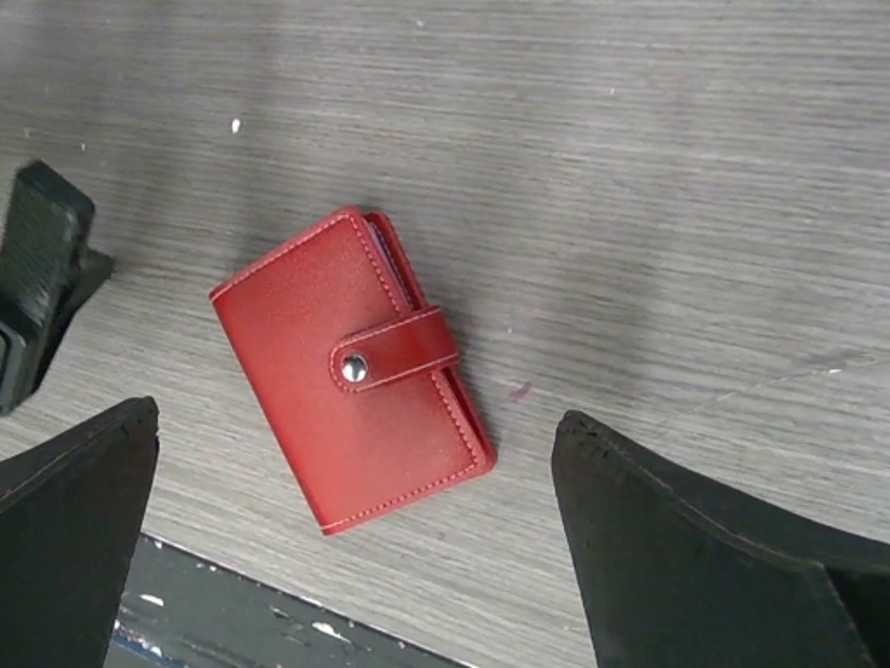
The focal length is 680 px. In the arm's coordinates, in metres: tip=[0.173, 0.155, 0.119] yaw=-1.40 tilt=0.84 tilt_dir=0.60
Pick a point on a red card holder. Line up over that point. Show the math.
Red card holder: at (347, 356)
Spot straight below the gripper: (477, 354)
Offset right in the picture ≈ -0.039 m
Offset up in the picture ≈ 0.000 m
Picture right, in the arm's axes = (cos(yaw), sin(yaw)) = (cos(-1.40), sin(-1.40)) = (0.170, -0.985)
Picture up, in the arm's axes = (-sin(yaw), cos(yaw)) = (0.985, 0.170)
Move = offset right · picture right + offset up · picture up = -0.039 · (0.170, -0.985) + 0.000 · (0.985, 0.170) = (-0.007, 0.038) m
Target = tip + move = (0.173, 0.155) + (-0.007, 0.038) = (0.166, 0.193) m
Distance to move = √((-0.007)² + 0.038²) = 0.039 m
Lined up before moving (within 0.02 m)? 0.039 ≥ 0.02, so no
